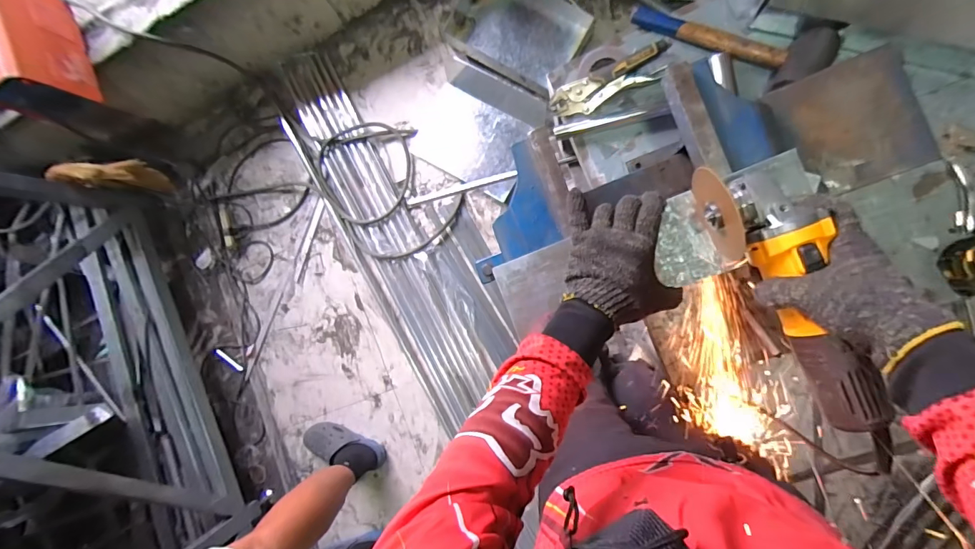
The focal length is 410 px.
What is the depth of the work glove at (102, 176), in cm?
138.1
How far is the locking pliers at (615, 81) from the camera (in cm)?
72.4
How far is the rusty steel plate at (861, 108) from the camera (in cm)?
50.6
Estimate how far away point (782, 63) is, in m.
0.638
